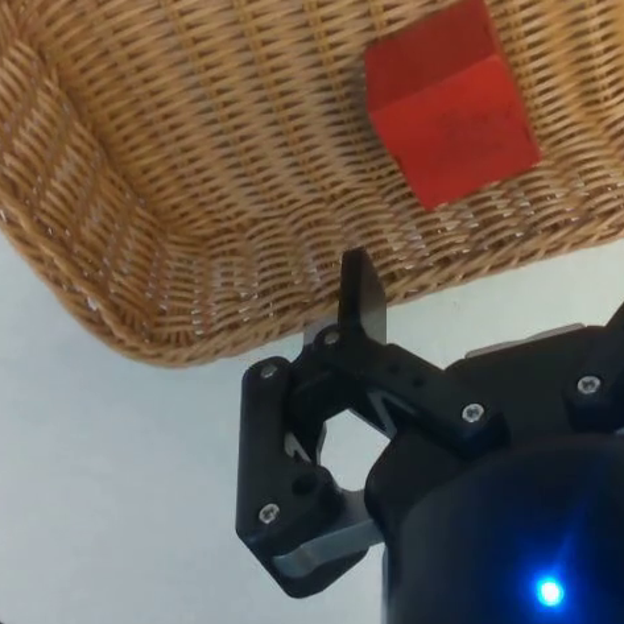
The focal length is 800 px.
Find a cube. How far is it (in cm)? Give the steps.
Location: (449, 102)
Opposite edges: (413, 25), (477, 188)
Apparent size = sqrt((477 - 413)^2 + (188 - 25)^2) = 175 px
True size ≈ 6.8 cm
Depth = focal length * true size / apparent size = 800 * 6.8 / 175 = 31.1 cm
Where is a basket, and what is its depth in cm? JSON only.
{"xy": [143, 198], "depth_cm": 35.7}
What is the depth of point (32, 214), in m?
0.304
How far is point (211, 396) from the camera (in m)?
0.468
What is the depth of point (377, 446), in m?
0.517
